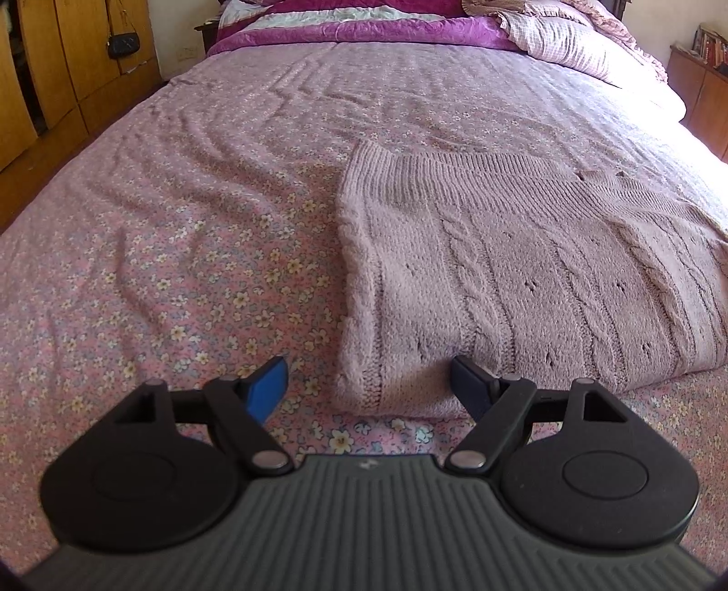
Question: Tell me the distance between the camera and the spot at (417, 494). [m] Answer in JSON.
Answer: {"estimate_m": 0.051}

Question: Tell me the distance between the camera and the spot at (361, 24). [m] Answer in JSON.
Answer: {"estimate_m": 0.842}

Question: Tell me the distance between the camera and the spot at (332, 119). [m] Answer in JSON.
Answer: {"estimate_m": 0.400}

